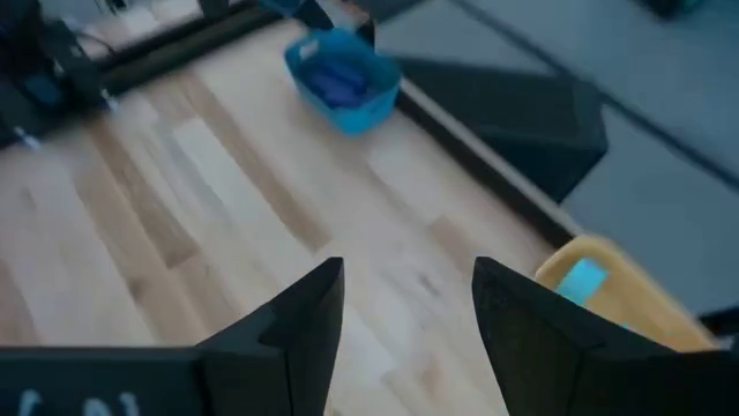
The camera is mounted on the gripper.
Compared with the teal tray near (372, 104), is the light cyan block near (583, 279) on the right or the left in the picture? right
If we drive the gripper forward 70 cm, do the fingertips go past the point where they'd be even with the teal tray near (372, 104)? yep
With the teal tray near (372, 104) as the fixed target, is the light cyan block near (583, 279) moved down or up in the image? up
